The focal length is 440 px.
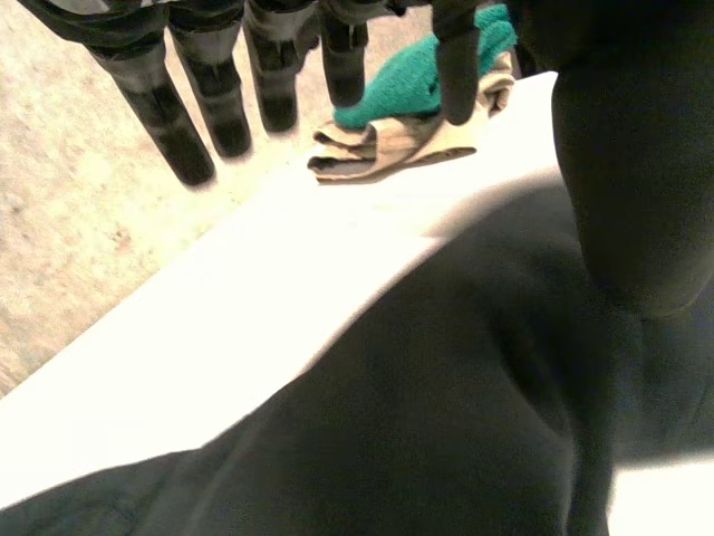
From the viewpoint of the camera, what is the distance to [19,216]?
1.728 feet

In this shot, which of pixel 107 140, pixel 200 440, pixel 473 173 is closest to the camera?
pixel 200 440

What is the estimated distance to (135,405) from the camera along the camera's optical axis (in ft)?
1.184

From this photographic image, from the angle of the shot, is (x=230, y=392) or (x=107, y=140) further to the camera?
(x=107, y=140)

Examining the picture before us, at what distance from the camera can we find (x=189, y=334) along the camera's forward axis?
1.400 feet

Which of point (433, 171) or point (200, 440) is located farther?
point (433, 171)

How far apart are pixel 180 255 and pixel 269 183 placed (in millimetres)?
213

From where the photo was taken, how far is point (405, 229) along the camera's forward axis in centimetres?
39.8

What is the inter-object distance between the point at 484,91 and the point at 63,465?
1.762 feet

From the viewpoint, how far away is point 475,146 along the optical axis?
1.525ft

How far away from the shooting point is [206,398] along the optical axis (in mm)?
322

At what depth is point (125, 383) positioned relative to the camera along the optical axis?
0.402 m

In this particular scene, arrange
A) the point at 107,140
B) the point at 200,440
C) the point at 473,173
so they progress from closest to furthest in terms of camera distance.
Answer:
1. the point at 200,440
2. the point at 473,173
3. the point at 107,140

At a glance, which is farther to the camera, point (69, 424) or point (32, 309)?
point (32, 309)

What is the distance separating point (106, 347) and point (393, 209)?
1.182 feet

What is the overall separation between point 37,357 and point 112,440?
296 millimetres

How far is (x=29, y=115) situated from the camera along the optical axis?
1.750 ft

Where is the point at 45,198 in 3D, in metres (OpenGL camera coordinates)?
(-0.393, 0.092, -0.545)

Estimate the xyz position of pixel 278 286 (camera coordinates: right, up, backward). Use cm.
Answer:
(-7.7, -1.4, -42.2)

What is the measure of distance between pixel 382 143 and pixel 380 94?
0.204ft

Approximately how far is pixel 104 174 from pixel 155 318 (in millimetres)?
239

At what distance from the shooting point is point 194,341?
0.408 metres

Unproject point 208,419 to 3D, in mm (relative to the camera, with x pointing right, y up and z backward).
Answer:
(-103, -102, -300)
